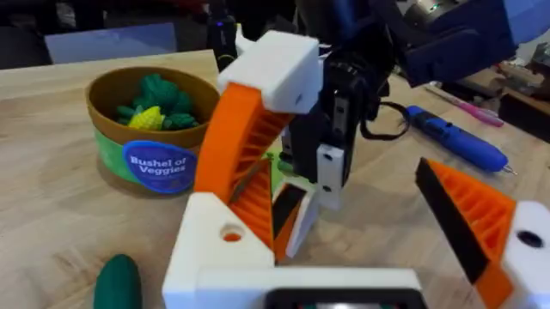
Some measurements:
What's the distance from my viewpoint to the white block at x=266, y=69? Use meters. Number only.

0.136

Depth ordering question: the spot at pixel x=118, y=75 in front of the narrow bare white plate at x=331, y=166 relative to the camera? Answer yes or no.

No

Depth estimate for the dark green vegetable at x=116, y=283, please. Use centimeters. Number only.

23.9

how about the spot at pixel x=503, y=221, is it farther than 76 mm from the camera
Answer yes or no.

Yes

